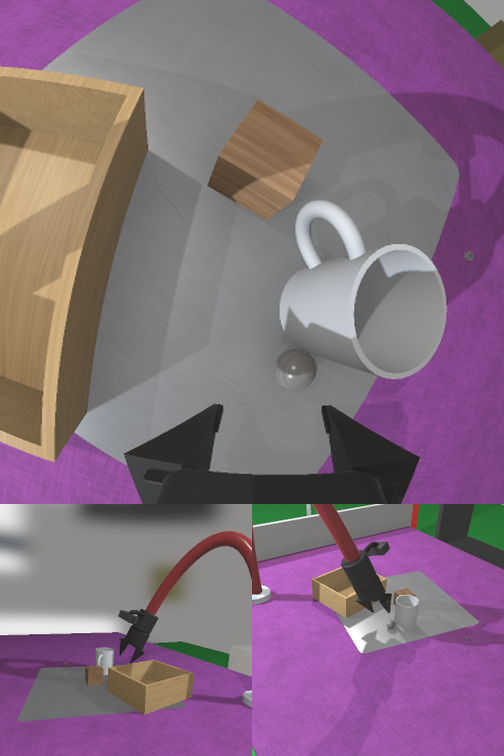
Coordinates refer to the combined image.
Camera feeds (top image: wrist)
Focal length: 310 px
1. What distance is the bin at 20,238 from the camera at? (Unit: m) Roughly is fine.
0.17 m
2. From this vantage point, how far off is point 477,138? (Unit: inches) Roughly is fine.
12 in
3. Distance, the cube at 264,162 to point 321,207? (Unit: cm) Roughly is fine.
4 cm
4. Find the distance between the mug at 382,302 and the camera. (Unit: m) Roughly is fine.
0.20 m
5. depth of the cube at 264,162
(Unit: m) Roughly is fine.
0.17 m
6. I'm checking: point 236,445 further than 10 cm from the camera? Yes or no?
yes
